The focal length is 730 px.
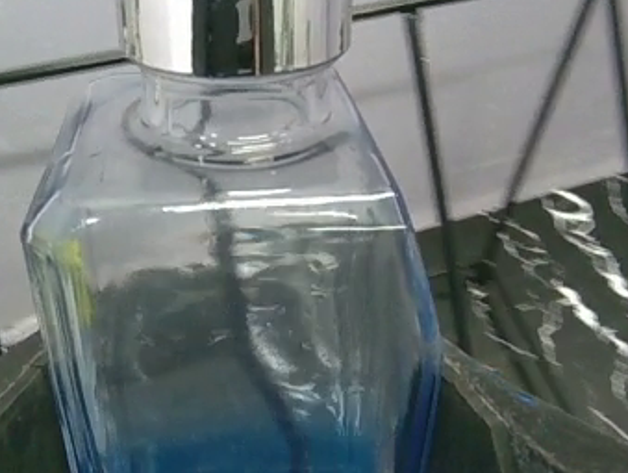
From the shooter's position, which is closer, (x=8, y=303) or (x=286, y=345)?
(x=286, y=345)

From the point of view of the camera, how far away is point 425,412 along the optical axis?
0.111 m

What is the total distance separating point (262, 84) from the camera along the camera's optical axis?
0.093 m

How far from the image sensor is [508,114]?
0.433m

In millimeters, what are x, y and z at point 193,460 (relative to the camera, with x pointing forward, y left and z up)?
(99, 17, -31)

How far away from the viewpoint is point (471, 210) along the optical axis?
1.573 ft

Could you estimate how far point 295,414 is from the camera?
0.098 m

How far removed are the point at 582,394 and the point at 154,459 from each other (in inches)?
14.00

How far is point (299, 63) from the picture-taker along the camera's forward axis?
9.3 centimetres

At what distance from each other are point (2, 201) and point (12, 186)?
1.1cm

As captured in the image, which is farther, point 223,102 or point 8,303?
point 8,303

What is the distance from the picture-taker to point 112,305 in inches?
3.58

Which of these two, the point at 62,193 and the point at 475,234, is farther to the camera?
the point at 475,234

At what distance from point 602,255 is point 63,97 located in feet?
1.107

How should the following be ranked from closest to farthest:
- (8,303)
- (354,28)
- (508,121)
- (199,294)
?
(199,294)
(354,28)
(8,303)
(508,121)

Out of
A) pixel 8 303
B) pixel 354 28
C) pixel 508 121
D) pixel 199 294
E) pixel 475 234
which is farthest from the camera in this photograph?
pixel 475 234

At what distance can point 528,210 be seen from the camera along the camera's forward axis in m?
0.484

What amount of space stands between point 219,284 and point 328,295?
14mm

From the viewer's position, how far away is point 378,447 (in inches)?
4.11

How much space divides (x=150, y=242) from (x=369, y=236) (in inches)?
1.09

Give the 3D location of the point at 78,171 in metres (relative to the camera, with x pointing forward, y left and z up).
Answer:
(0.098, 0.033, 0.009)

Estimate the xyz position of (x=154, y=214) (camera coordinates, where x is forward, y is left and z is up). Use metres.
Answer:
(0.089, 0.020, 0.003)

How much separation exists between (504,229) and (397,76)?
14.7 cm
